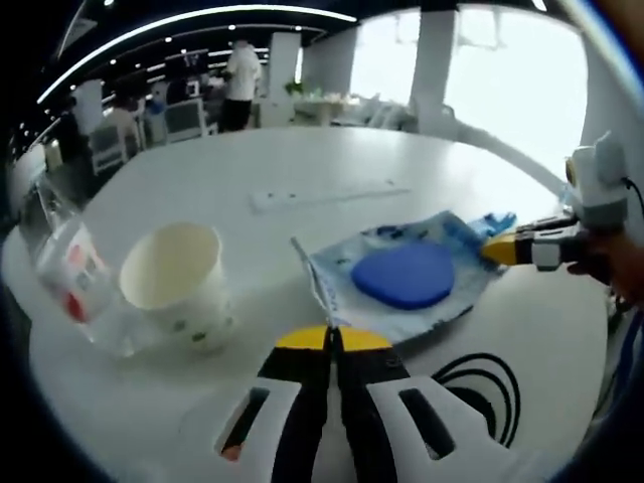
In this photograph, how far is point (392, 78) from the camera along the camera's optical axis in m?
2.617

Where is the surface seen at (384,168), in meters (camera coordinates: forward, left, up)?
(0.462, -0.125, 0.156)

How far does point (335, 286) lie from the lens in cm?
15.5

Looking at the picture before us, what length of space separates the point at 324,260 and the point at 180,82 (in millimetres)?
2842

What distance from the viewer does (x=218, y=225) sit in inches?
9.56

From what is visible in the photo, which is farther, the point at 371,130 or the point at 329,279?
the point at 371,130

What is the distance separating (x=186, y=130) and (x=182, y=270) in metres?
2.101

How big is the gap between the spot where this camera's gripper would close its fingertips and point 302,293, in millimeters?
63

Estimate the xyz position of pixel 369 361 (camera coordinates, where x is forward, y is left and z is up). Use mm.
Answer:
(75, -16, -51)

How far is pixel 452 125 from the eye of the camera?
3.956ft

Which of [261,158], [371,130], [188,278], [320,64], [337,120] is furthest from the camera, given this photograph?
[320,64]

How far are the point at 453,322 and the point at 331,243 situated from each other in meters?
0.155

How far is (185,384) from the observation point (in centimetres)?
9.9

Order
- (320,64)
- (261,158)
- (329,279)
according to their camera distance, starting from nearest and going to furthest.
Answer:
1. (329,279)
2. (261,158)
3. (320,64)

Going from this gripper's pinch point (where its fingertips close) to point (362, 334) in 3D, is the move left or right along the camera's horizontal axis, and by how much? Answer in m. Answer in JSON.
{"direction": "right", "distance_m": 0.018}

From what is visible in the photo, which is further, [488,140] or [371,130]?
[488,140]

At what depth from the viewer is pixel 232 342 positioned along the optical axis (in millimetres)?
137

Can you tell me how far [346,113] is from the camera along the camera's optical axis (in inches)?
104.71

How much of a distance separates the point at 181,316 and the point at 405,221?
28.2cm

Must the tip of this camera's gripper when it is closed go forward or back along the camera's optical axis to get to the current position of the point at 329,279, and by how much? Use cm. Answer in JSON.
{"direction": "forward", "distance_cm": 3.5}

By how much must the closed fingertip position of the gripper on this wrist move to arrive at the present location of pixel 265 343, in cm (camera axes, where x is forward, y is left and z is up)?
(1.7, 4.7, -3.0)

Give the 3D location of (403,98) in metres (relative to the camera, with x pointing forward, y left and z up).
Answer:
(2.599, -1.096, 2.089)

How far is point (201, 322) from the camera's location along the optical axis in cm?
10.1

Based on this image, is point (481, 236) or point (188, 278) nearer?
point (188, 278)

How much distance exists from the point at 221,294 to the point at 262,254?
0.099 metres

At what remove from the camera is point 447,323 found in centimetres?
16.5

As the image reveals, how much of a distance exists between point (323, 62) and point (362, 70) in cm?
168.6
